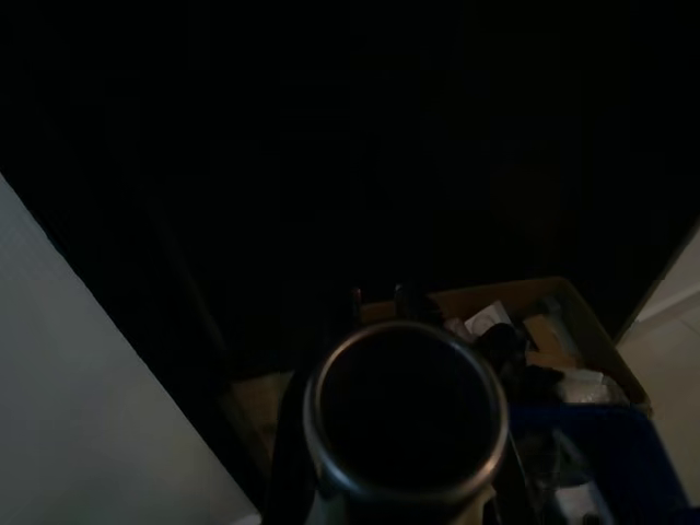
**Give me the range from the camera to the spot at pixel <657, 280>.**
74.2cm.

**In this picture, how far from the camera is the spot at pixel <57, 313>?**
30.9cm.

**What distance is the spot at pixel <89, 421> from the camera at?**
39.8cm.

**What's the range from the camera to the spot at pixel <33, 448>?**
39.4cm.

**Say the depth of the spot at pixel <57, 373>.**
34.7cm.

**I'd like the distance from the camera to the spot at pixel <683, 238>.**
66.7cm.

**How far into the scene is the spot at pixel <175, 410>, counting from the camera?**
43.8cm.

